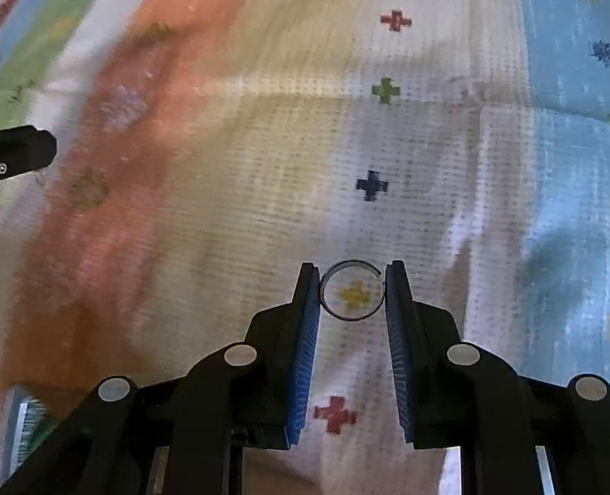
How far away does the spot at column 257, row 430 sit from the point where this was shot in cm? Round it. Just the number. 7
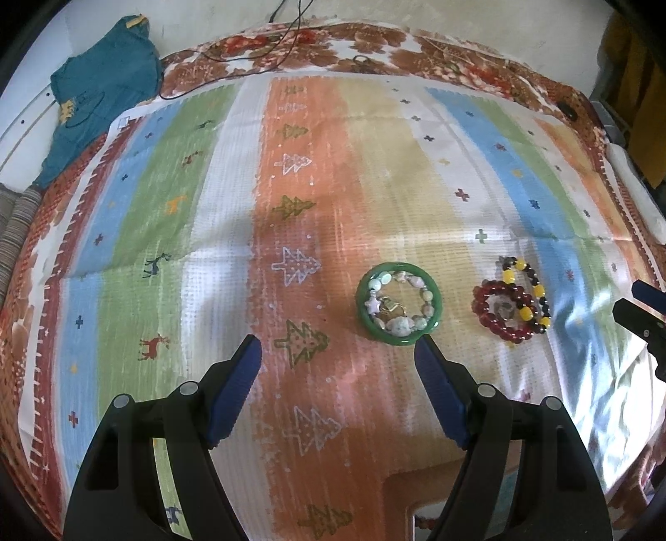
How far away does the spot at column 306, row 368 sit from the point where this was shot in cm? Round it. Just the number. 18
